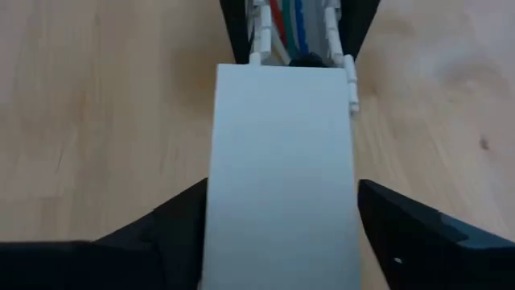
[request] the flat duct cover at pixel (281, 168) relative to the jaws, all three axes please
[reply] Left 0.4 cm, up 2.0 cm and back 2.2 cm
